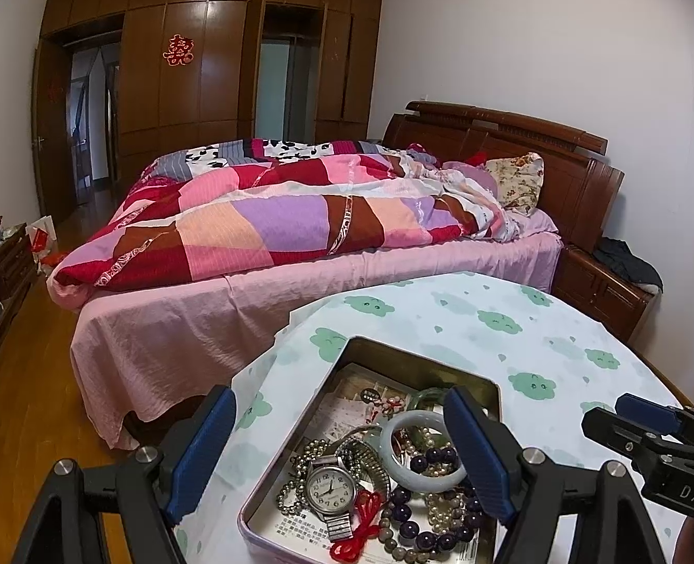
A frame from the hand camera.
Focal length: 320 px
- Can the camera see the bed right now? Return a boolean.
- true
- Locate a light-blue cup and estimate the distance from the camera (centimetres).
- I'd need a view that shows the light-blue cup, and this one doesn't.
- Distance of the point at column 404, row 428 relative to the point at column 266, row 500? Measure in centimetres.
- 11.8 cm
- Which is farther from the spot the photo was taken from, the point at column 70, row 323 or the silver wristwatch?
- the point at column 70, row 323
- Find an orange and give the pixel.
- I can't answer that: there isn't an orange in the photo.
